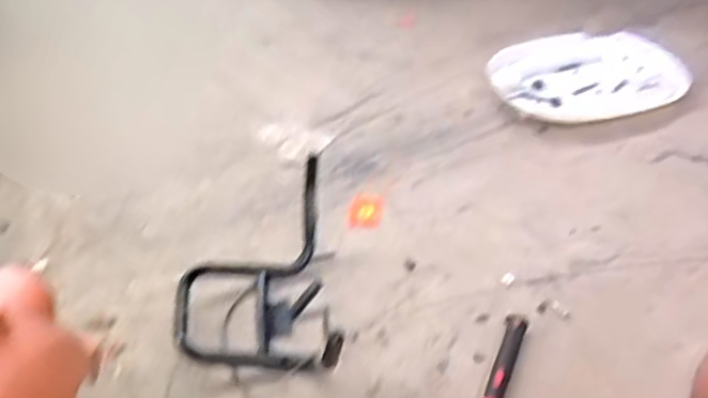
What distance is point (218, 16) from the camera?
5.591 ft

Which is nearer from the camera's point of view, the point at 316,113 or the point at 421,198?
the point at 421,198

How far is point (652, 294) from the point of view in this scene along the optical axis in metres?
0.94

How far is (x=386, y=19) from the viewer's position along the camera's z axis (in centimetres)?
160.0

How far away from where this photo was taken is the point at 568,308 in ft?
3.08

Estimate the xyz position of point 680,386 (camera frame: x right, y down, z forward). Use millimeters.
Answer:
(380, 218, 824)

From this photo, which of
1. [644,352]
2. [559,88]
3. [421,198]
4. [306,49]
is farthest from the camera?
[306,49]

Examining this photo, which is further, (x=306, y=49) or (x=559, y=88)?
(x=306, y=49)

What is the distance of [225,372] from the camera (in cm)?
89.3

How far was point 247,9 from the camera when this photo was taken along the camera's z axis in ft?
5.53

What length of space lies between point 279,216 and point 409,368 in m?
0.35

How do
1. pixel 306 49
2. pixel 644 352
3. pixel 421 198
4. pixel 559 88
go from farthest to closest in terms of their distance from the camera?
pixel 306 49 > pixel 559 88 > pixel 421 198 > pixel 644 352

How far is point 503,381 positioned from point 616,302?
0.20m

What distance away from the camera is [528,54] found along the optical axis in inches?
54.55

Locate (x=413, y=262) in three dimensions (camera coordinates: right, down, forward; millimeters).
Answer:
(86, 92, 1025)

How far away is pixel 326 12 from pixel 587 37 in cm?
59.9

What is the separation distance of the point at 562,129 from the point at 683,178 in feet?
0.69

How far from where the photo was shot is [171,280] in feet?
3.45

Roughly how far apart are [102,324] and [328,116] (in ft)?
1.91

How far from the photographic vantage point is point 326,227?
42.18 inches

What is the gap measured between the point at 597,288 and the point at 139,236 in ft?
2.24

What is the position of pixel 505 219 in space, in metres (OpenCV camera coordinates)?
(0.234, 0.032, 1.092)

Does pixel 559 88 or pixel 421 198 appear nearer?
pixel 421 198
